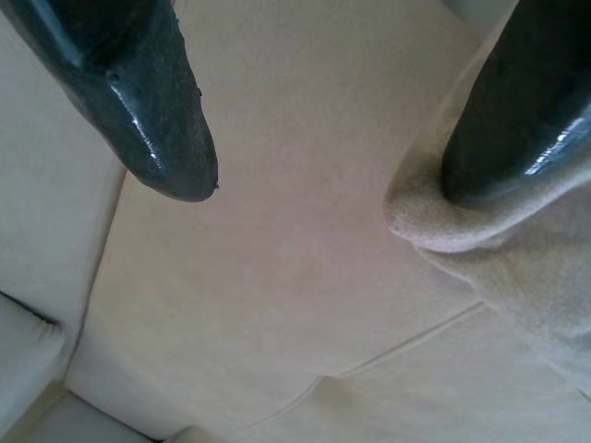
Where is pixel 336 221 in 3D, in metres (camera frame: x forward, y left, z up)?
(0.265, -0.030, 0.004)

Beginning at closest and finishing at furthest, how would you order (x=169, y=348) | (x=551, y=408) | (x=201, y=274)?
(x=551, y=408), (x=201, y=274), (x=169, y=348)

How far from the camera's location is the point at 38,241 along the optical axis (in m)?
0.46

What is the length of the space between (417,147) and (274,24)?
14.4 cm

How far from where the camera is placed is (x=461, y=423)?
0.36m

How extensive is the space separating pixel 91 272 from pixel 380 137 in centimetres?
43.6

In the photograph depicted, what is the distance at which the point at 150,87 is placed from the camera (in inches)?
2.36

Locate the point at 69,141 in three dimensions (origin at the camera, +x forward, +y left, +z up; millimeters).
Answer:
(330, 202, 76)

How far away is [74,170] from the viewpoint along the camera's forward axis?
35.7 centimetres

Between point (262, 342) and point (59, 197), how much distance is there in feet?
0.88

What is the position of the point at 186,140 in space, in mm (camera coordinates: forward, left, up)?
(75, 22, 17)

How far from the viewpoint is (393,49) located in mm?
189

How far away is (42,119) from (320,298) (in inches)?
11.32

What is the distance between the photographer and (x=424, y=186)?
98mm

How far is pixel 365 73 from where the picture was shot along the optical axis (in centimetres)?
20.1

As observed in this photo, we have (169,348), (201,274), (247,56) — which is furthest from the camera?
(169,348)

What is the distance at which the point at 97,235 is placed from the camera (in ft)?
1.42

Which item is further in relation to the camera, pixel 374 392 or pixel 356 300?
pixel 374 392

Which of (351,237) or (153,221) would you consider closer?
(351,237)

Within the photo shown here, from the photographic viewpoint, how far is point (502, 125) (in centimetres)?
7.2

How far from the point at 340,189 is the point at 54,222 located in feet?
1.17

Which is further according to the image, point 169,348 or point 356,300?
point 169,348

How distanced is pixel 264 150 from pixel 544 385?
0.889 feet
